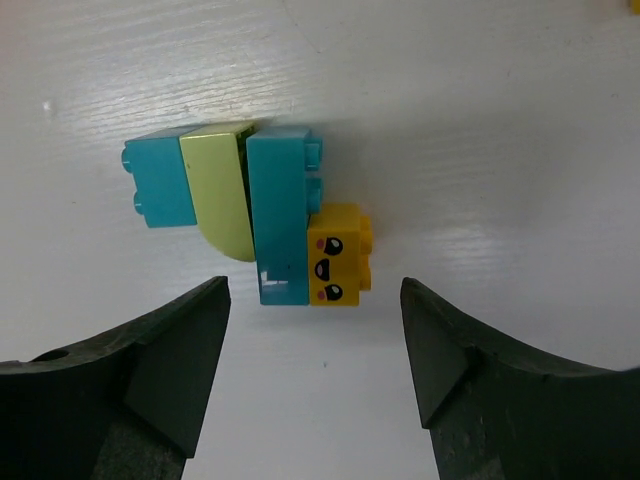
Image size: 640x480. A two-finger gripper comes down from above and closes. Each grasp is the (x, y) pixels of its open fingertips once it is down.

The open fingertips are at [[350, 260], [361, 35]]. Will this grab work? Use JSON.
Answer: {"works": false, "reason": "finger_hits_object"}

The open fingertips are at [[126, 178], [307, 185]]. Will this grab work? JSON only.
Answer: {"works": false, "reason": "finger_hits_object"}

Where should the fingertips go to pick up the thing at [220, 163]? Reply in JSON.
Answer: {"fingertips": [[205, 83], [224, 264]]}

